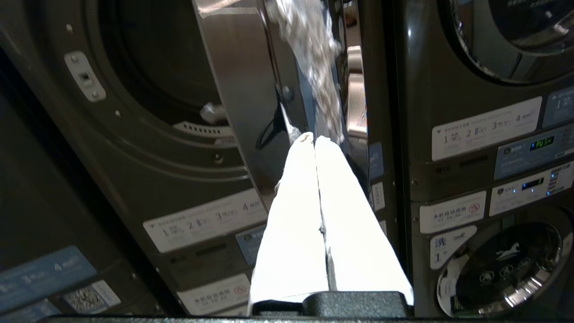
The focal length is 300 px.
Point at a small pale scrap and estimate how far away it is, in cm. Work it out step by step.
Position in the image: (210, 112)
Edges: (209, 102), (216, 122)
Size in pixels = sqrt((216 - 209)^2 + (122 - 102)^2) = 21 px
Physical size ≈ 4.4 cm
Depth = focal length * physical size / size in pixels = 300 * 4.4 / 21 = 62.9 cm
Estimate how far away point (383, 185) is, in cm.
78.4
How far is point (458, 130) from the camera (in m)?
0.721
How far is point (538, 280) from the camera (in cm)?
111.4
